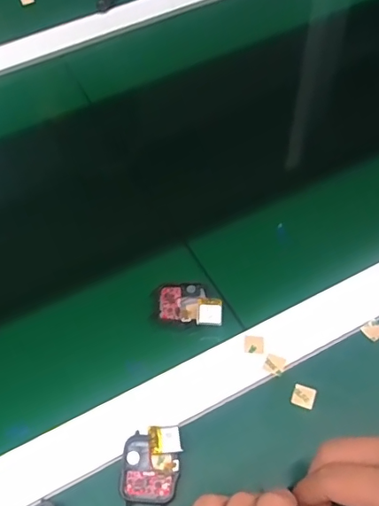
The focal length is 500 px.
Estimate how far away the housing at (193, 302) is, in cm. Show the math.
Edges: (156, 302), (222, 305)
Physical span ~ 5.2 cm
Apparent span = sqrt((222 - 156)**2 + (305 - 302)**2) = 66 px
Depth = focal length * physical span / apparent span = 500 * 5.2 / 66 = 39.4 cm
